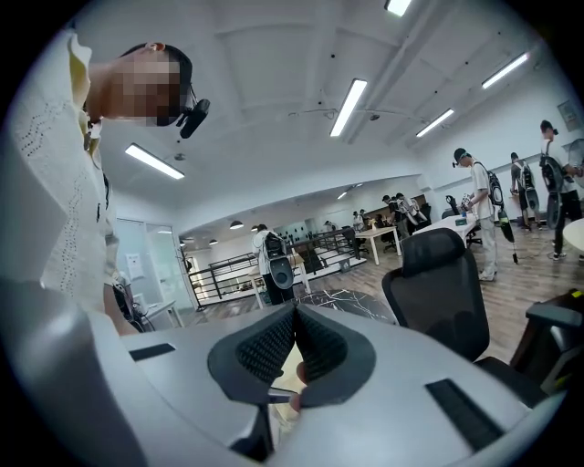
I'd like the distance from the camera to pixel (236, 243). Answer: 5.64 m.
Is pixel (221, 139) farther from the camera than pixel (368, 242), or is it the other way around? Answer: Pixel (368, 242).
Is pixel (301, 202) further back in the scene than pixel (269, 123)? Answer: Yes.
